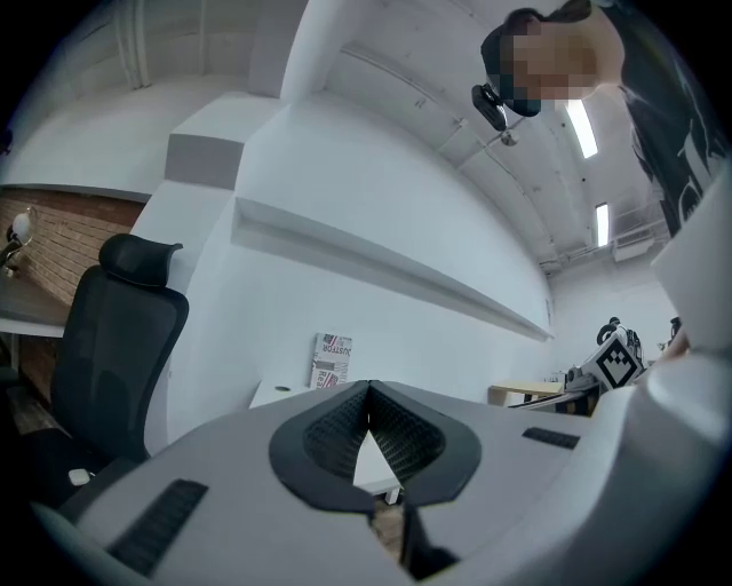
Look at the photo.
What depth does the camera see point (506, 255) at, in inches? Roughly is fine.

69

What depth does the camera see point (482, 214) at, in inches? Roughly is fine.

67

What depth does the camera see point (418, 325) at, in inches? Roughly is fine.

42

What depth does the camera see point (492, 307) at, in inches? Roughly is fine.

59

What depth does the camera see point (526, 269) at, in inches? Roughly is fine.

86

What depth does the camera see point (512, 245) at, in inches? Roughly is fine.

81

